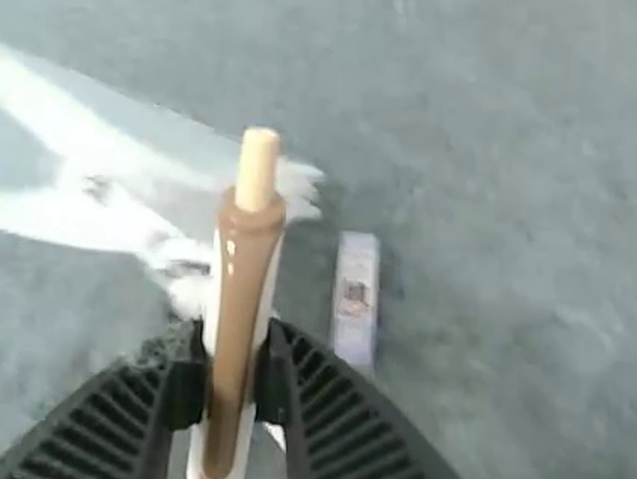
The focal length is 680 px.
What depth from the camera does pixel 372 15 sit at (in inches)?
18.37

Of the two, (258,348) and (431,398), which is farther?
(431,398)

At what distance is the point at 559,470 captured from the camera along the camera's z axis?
282mm

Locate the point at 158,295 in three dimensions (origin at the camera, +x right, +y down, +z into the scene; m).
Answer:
(-0.084, 0.030, 0.353)

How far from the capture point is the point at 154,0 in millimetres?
503

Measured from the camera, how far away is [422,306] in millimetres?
337

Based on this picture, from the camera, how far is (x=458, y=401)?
304 mm

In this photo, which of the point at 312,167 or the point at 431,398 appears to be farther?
the point at 312,167

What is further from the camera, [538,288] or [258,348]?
[538,288]

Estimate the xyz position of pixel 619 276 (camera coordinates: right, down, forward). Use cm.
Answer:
(14.4, 1.8, 33.6)

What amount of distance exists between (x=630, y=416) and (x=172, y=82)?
32.8 centimetres

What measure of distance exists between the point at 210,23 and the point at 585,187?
27.6 centimetres

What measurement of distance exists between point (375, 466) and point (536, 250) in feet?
0.900

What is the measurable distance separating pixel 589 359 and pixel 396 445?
239 millimetres

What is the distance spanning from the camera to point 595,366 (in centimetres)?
31.0

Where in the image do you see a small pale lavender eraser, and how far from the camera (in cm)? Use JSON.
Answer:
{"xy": [354, 294], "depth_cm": 32.2}

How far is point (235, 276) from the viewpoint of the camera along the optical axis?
11.4 cm

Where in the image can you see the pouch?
(8, 160)

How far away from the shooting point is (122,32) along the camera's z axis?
1.595 ft

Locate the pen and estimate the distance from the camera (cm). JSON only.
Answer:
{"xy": [237, 274], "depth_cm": 11.4}
